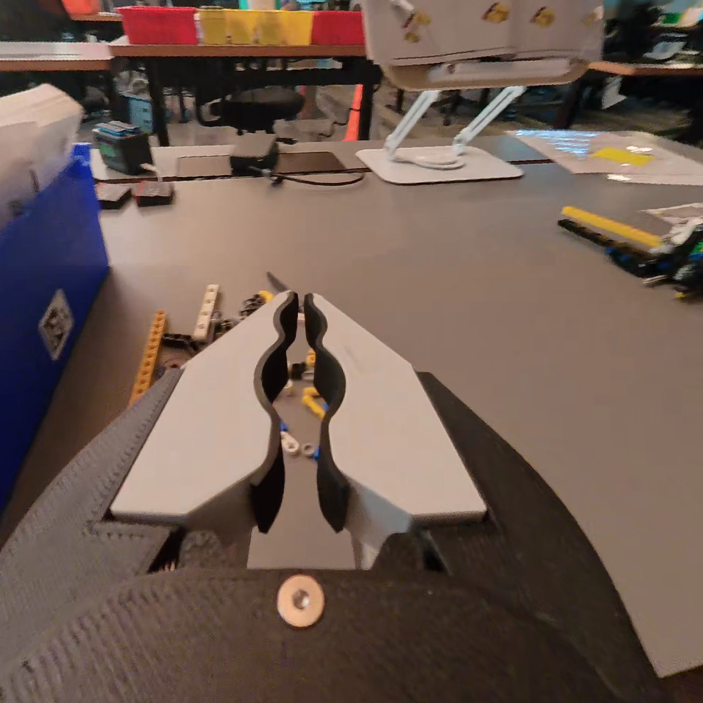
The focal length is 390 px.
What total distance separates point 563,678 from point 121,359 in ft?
0.910

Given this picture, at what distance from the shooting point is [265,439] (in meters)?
0.077

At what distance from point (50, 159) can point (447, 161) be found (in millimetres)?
541

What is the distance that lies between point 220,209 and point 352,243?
17.6 cm

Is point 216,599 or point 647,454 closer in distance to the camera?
point 216,599

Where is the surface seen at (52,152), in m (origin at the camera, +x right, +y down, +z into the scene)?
(-0.194, -0.128, 0.224)

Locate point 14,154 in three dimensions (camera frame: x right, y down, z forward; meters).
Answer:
(-0.176, -0.102, 0.178)

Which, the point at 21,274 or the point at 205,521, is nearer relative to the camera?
the point at 205,521

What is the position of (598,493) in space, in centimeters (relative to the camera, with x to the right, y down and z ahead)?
(12.5, 7.3, 22.3)

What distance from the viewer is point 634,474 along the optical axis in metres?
0.235

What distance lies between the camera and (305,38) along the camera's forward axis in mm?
1470

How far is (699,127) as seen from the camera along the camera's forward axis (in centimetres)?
261.7

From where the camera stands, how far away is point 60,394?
0.226 m

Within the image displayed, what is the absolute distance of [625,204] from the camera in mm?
552

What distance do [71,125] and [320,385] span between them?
0.276m

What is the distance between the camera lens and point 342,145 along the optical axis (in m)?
0.690

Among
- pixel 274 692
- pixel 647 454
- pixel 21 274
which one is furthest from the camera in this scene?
pixel 647 454

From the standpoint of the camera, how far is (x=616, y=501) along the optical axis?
0.727 ft

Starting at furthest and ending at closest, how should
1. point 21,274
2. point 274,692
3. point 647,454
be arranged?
1. point 647,454
2. point 21,274
3. point 274,692

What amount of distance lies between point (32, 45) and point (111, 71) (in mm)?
660

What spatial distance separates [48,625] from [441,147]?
0.781 m

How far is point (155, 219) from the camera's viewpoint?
41.7cm
